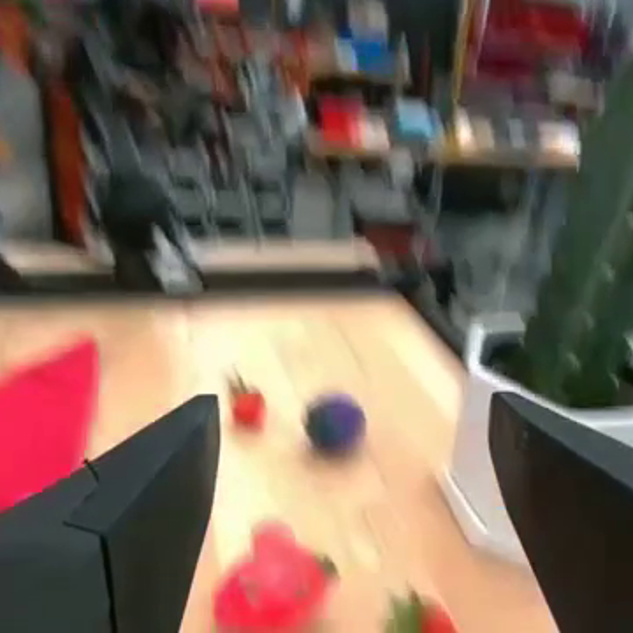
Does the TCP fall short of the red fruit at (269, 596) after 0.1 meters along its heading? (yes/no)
yes
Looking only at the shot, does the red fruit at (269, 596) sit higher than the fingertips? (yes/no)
no
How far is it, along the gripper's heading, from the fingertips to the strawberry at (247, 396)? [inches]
14.2
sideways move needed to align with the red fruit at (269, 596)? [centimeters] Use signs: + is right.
-2.7
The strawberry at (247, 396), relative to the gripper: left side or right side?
left
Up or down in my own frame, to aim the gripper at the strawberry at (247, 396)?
down
